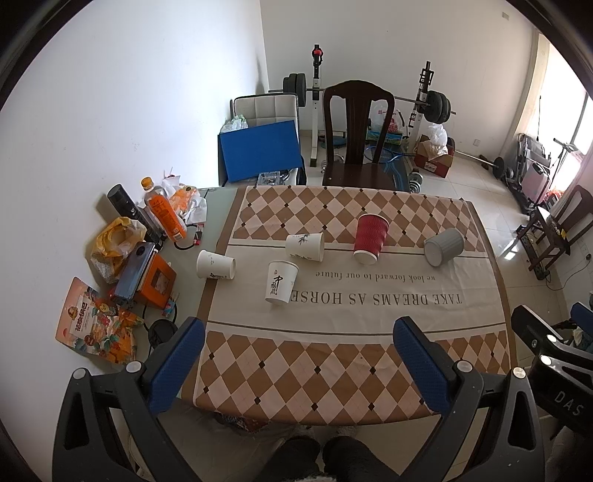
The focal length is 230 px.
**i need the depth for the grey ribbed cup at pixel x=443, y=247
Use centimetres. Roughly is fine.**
50 cm

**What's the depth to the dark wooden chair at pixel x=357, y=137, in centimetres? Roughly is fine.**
122 cm

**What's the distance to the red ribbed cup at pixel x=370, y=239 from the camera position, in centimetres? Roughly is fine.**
54 cm

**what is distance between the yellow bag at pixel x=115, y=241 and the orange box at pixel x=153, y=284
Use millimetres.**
160 mm

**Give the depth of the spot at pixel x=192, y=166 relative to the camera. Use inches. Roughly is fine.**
35 in

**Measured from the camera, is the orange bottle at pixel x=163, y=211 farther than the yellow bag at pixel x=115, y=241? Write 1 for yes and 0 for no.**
1

